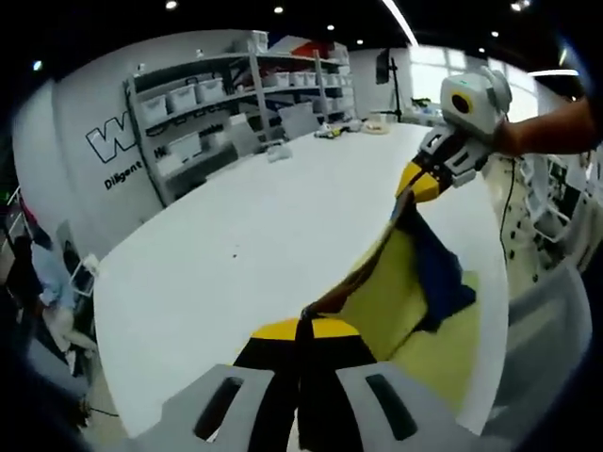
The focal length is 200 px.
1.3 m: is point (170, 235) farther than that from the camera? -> No.
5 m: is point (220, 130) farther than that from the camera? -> No.
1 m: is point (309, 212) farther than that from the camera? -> No.
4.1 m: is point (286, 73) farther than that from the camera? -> No.
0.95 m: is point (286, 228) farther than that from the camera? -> No.
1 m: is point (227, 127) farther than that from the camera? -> Yes.
